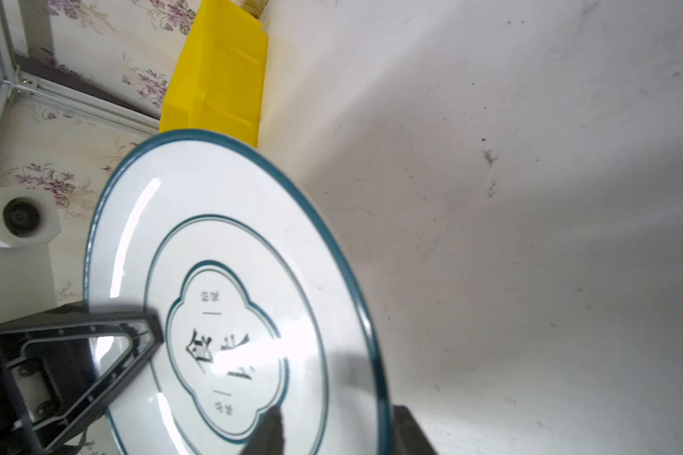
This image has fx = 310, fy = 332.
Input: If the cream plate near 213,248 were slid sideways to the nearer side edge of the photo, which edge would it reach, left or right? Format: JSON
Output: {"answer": "left"}
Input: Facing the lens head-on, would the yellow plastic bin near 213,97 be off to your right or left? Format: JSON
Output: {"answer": "right"}
